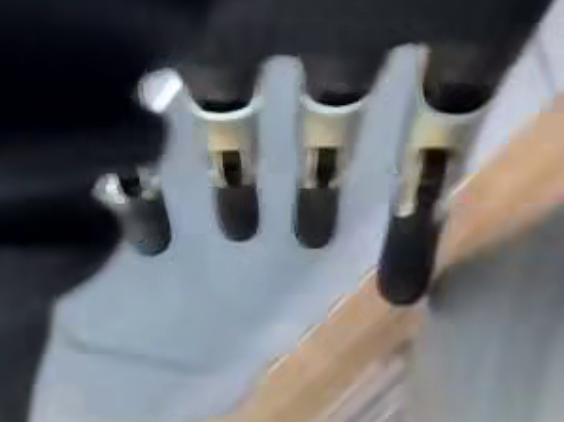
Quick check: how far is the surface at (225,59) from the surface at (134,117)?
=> 1.9 centimeters.
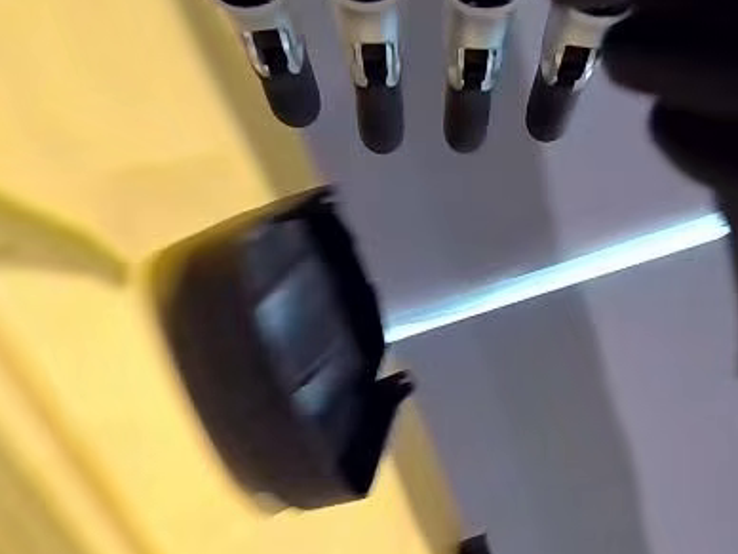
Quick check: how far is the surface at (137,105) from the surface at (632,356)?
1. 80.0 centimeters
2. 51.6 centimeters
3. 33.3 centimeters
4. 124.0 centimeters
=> 1
